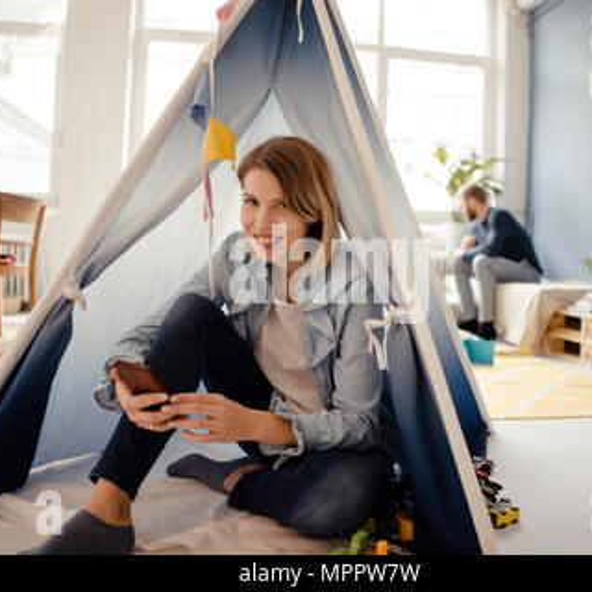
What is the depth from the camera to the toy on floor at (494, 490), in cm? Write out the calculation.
Edges: (485, 458), (508, 527)
Real size parallel to the image plane: about 13.9 cm
Size in pixels = sqrt((508 - 485)^2 + (527 - 458)^2) = 73 px
Focal length: about 550 px
Distance = focal length * real size / size in pixels = 550 * 13.9 / 73 = 104.7 cm
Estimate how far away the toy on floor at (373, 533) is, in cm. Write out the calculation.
Edges: (333, 551), (411, 551)
Real size parallel to the image plane: about 13.5 cm
Size in pixels = 411 - 333 = 78 px
Distance = focal length * real size / size in pixels = 550 * 13.5 / 78 = 95.2 cm
